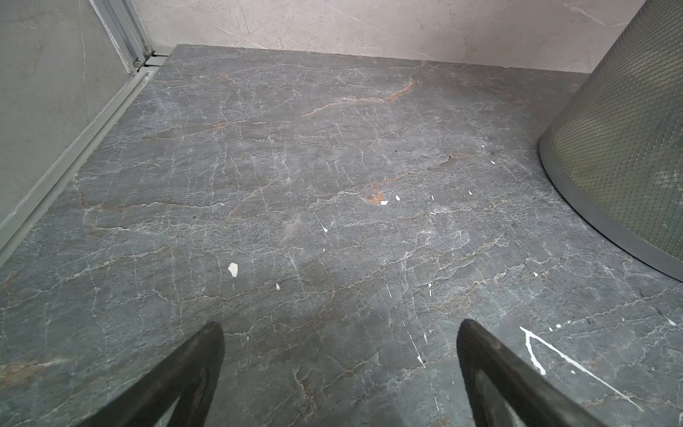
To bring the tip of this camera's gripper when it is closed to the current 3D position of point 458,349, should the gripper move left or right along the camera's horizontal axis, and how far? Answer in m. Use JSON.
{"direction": "right", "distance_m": 0.047}

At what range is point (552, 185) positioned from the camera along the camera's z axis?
0.243 metres

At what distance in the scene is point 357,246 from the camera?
0.186 m

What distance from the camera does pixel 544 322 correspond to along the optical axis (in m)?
0.165

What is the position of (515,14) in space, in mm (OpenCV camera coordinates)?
(271, -272, 370)

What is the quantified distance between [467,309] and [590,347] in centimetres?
8.0

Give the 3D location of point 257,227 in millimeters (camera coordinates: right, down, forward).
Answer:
(-66, 19, 188)

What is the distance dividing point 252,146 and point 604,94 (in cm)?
31.8

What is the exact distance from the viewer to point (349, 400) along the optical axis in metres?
0.132

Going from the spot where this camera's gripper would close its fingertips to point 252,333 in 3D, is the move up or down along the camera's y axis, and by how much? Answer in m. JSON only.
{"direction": "down", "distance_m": 0.025}

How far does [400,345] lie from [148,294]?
16.4cm

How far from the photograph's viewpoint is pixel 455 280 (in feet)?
0.580

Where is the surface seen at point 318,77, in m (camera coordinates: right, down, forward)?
(-0.031, -0.159, 0.327)

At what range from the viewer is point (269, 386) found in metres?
0.133

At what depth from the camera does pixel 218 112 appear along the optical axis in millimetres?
266

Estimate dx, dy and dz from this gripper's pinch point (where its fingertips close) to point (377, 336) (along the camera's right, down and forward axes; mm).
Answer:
(24, 29, 57)

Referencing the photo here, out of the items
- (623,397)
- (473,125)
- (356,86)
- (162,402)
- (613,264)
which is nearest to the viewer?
(162,402)

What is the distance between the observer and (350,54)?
0.395 m

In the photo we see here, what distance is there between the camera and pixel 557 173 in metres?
0.240

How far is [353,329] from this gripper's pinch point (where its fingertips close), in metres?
0.064

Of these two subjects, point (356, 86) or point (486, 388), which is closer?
point (486, 388)

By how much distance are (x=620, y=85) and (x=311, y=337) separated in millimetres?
296

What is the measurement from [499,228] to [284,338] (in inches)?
7.52

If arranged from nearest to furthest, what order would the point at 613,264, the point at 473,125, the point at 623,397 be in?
the point at 623,397 < the point at 613,264 < the point at 473,125

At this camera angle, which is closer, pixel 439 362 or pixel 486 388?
pixel 486 388

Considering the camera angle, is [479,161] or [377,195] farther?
[479,161]

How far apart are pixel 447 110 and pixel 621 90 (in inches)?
5.82
